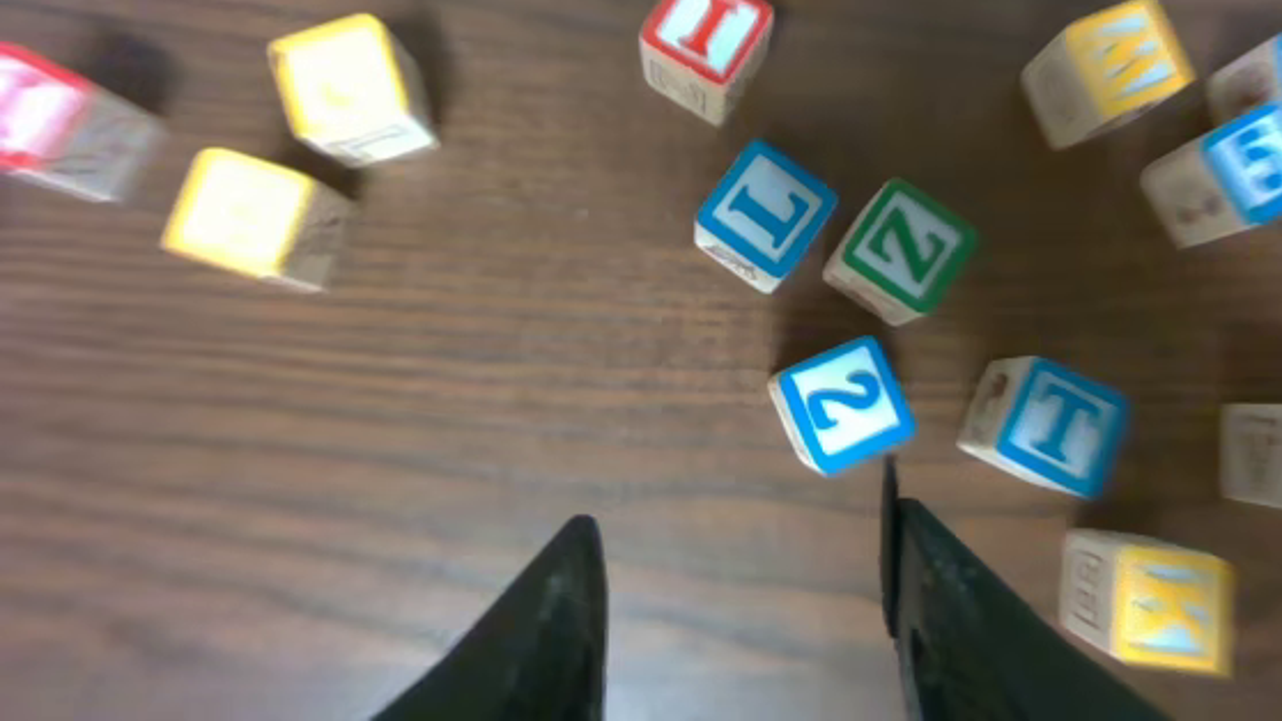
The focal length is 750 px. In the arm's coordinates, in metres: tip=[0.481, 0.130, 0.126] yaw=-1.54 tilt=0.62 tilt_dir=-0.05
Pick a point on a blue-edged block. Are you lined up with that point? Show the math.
Blue-edged block: at (844, 412)
Where the gripper would land if lowered straight down: (705, 500)
Gap right in the picture ≈ 0.037 m
Gap up in the picture ≈ 0.025 m
Picture right, in the arm's axes = (cos(yaw), sin(yaw)) = (cos(-1.54), sin(-1.54)) = (0.031, -1.000)
Picture up, in the arm's axes = (-sin(yaw), cos(yaw)) = (1.000, 0.031)
Move = gap right × picture right + gap up × picture up = 0.037 × (0.031, -1.000) + 0.025 × (1.000, 0.031) = (0.026, -0.036) m
New position = tip + move = (0.481, 0.130) + (0.026, -0.036) = (0.507, 0.094) m
Distance to move = √(0.026² + (-0.036)²) = 0.044 m
Lined up (within 0.02 m)? 0.044 ≥ 0.02, so no
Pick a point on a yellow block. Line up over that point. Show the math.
Yellow block: at (1126, 47)
Where the gripper would land if lowered straight down: (705, 500)
Gap right in the picture ≈ 0.123 m
Gap up in the picture ≈ 0.132 m
Picture right, in the arm's axes = (cos(yaw), sin(yaw)) = (cos(-1.54), sin(-1.54)) = (0.031, -1.000)
Picture up, in the arm's axes = (-sin(yaw), cos(yaw)) = (1.000, 0.031)
Move = gap right × picture right + gap up × picture up = 0.123 × (0.031, -1.000) + 0.132 × (1.000, 0.031) = (0.136, -0.119) m
New position = tip + move = (0.481, 0.130) + (0.136, -0.119) = (0.617, 0.011) m
Distance to move = √(0.136² + (-0.119)²) = 0.181 m
Lined up before moving (within 0.02 m)? 0.181 ≥ 0.02, so no
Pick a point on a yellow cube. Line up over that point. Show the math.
Yellow cube: at (350, 81)
Where the gripper would land if lowered straight down: (705, 500)
Gap right in the picture ≈ -0.101 m
Gap up in the picture ≈ 0.115 m
Picture right, in the arm's axes = (cos(yaw), sin(yaw)) = (cos(-1.54), sin(-1.54)) = (0.031, -1.000)
Picture up, in the arm's axes = (-sin(yaw), cos(yaw)) = (1.000, 0.031)
Move = gap right × picture right + gap up × picture up = -0.101 × (0.031, -1.000) + 0.115 × (1.000, 0.031) = (0.112, 0.105) m
New position = tip + move = (0.481, 0.130) + (0.112, 0.105) = (0.593, 0.235) m
Distance to move = √(0.112² + 0.105²) = 0.154 m
Lined up before moving (within 0.02 m)? 0.154 ≥ 0.02, so no
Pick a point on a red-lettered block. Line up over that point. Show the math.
Red-lettered block: at (706, 30)
Where the gripper would land if lowered straight down: (705, 500)
Gap right in the picture ≈ -0.001 m
Gap up in the picture ≈ 0.133 m
Picture right, in the arm's axes = (cos(yaw), sin(yaw)) = (cos(-1.54), sin(-1.54)) = (0.031, -1.000)
Picture up, in the arm's axes = (-sin(yaw), cos(yaw)) = (1.000, 0.031)
Move = gap right × picture right + gap up × picture up = -0.001 × (0.031, -1.000) + 0.133 × (1.000, 0.031) = (0.133, 0.005) m
New position = tip + move = (0.481, 0.130) + (0.133, 0.005) = (0.614, 0.135) m
Distance to move = √(0.133² + 0.005²) = 0.133 m
Lined up before moving (within 0.02 m)? 0.133 ≥ 0.02, so no
